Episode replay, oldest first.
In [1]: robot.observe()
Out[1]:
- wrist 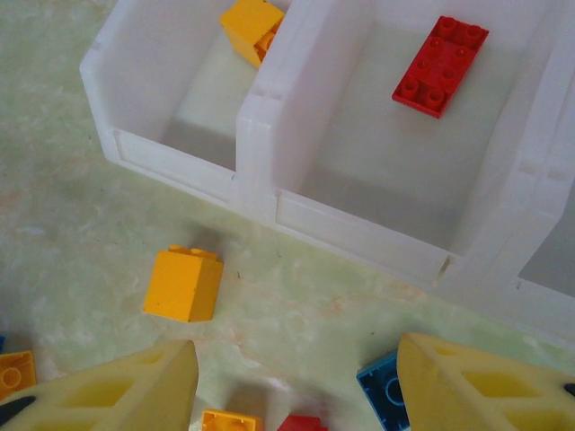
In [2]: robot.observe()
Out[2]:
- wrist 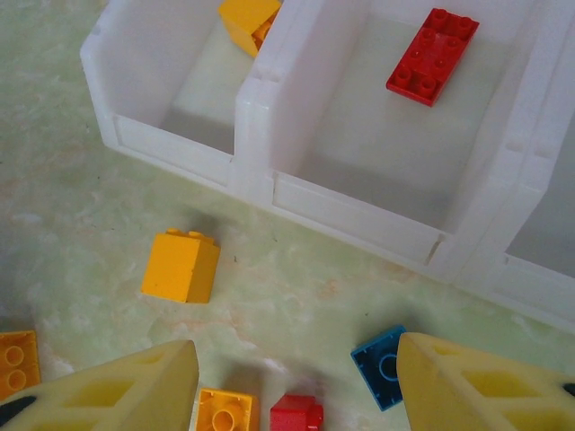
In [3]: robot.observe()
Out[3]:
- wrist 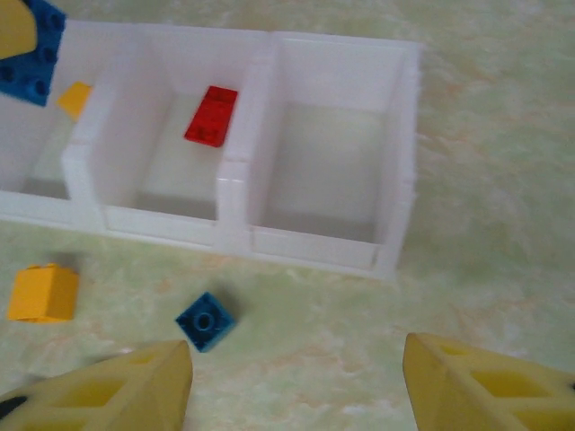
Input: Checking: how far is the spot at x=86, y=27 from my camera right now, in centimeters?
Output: The camera is 30.9 centimetres from the spot at x=86, y=27.
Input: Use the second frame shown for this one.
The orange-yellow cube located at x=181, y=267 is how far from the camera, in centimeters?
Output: About 21.0 centimetres from the camera.
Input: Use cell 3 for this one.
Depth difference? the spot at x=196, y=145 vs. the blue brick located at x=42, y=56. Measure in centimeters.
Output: 18.3 centimetres farther.
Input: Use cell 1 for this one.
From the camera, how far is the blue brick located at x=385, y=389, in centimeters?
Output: Roughly 17.8 centimetres from the viewpoint.
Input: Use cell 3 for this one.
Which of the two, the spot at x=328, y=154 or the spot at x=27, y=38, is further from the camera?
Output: That's the spot at x=328, y=154.
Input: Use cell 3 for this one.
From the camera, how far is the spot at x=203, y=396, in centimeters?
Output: Approximately 26.1 centimetres.
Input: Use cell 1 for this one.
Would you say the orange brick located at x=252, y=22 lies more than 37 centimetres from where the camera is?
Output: nope
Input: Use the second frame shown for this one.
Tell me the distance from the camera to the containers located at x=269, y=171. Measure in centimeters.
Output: Approximately 19.4 centimetres.
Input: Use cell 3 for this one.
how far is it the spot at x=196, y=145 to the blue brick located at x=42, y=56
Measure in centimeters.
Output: Around 18.5 centimetres, point to point.
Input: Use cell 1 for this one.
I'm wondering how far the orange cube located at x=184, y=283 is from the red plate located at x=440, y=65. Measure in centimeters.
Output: ~20.3 centimetres
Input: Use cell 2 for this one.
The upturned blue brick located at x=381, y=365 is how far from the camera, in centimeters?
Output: Maybe 18.4 centimetres.
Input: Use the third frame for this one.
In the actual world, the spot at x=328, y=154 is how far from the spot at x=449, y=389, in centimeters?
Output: Looks like 27.6 centimetres.
